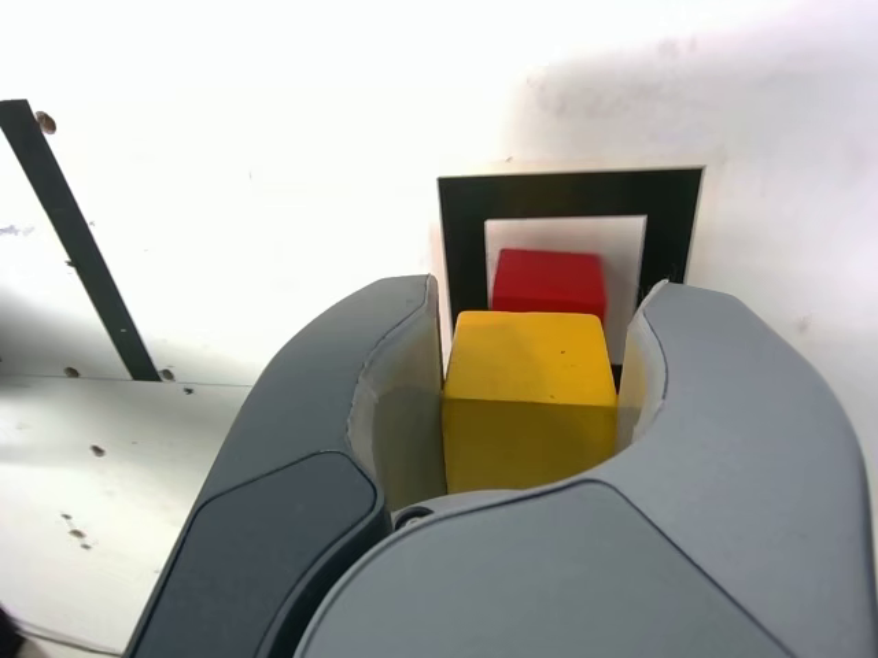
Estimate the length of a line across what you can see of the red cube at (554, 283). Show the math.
Physical size ≈ 4.0 cm
Edges: (495, 277), (604, 288)
Size in pixels = √((604 - 495)² + (288 - 277)²) = 110 px
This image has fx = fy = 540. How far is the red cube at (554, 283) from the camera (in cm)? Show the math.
Depth = focal length × physical size / size in pixels = 540 × 4.0 / 110 = 19.6 cm
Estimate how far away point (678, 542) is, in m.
0.06
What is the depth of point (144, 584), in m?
0.44
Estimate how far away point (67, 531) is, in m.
0.41
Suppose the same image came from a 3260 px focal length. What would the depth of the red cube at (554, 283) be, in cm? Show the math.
Depth = focal length × physical size / size in pixels = 3260 × 4.0 / 110 = 118.5 cm
